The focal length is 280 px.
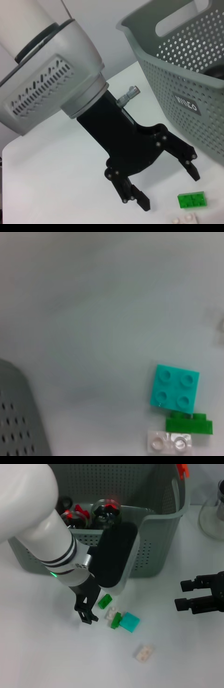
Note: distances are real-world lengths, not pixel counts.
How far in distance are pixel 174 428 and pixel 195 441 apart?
0.071 feet

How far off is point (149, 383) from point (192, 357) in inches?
1.50

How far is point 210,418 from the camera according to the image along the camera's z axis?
21.0 centimetres

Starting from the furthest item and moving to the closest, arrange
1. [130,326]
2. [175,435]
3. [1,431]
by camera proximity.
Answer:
[130,326] > [175,435] > [1,431]

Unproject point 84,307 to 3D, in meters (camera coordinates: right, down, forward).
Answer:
(-0.024, -0.031, 0.246)

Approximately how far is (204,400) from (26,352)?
151 millimetres

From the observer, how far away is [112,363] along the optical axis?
231 millimetres

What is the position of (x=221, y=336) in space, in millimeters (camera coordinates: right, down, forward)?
(82, -5, 220)

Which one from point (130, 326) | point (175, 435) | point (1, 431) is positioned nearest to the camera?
point (1, 431)

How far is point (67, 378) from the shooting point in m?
0.24

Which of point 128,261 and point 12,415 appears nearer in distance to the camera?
point 12,415

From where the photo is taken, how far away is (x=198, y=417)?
0.663 ft

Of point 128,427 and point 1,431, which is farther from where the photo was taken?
point 128,427

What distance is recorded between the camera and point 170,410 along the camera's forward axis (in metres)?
0.21

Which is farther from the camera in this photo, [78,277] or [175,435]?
[78,277]

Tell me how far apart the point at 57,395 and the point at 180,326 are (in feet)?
0.38

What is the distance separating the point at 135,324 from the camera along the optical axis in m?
0.23

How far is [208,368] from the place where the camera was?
217 millimetres

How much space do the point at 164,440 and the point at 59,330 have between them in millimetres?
122

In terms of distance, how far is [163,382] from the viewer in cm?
21.2

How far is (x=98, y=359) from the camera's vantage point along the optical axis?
23.4 cm

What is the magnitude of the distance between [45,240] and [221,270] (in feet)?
0.52

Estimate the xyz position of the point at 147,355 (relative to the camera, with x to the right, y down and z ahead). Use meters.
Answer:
(0.028, 0.009, 0.227)
